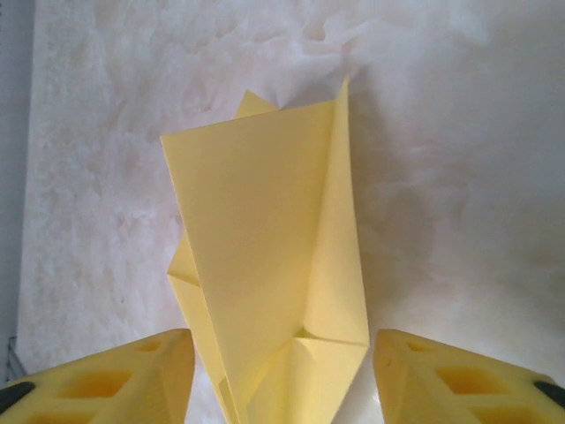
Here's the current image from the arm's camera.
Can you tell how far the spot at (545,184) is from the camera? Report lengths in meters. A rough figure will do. 0.10
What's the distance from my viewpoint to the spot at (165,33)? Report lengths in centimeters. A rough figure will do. 25
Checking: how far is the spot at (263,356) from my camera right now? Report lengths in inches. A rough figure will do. 6
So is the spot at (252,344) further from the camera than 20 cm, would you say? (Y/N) N
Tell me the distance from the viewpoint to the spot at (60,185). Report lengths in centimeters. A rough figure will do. 42
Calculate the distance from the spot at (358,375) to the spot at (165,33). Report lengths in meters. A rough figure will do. 0.26
